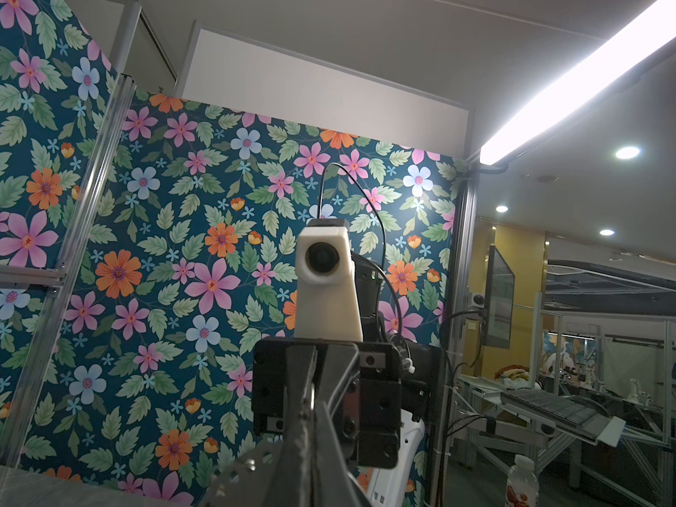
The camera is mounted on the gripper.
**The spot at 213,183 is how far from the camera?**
I'd estimate 76.7 centimetres.

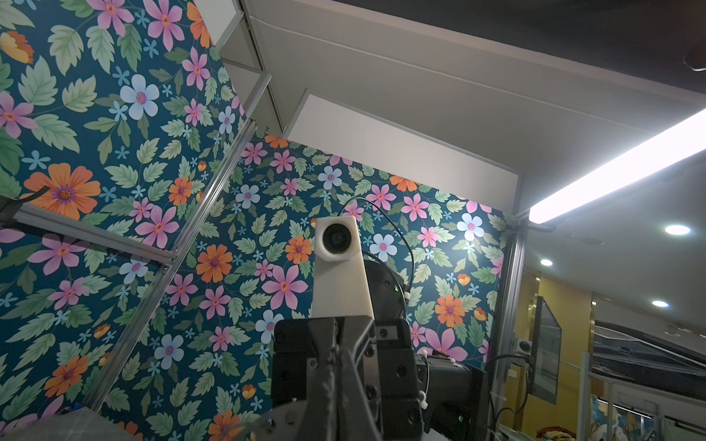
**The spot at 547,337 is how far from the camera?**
I'd estimate 62.2 centimetres.

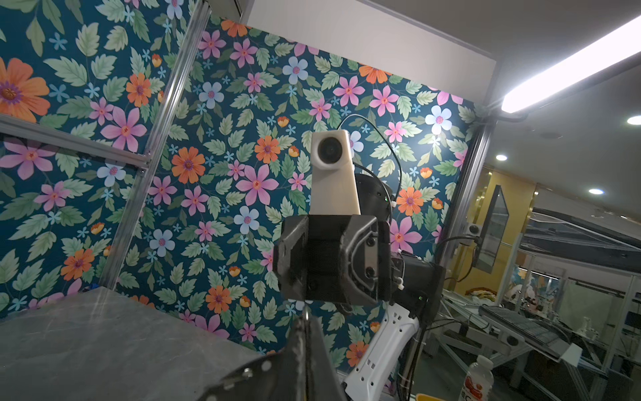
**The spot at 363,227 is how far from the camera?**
I'd estimate 16.1 centimetres.

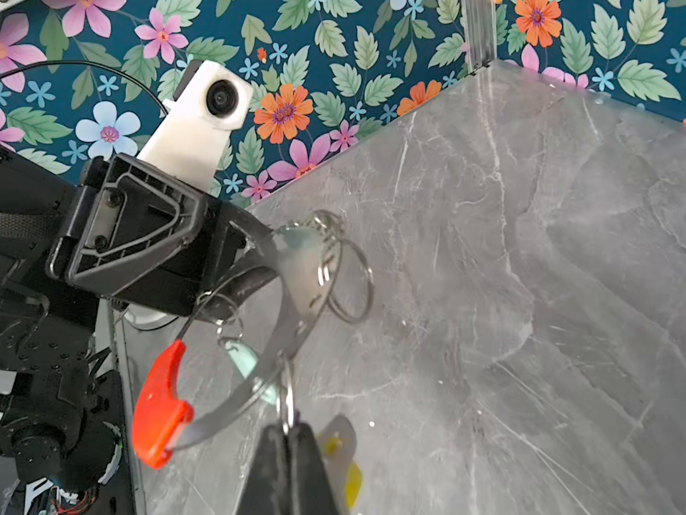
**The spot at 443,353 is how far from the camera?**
I'd estimate 47.0 centimetres.

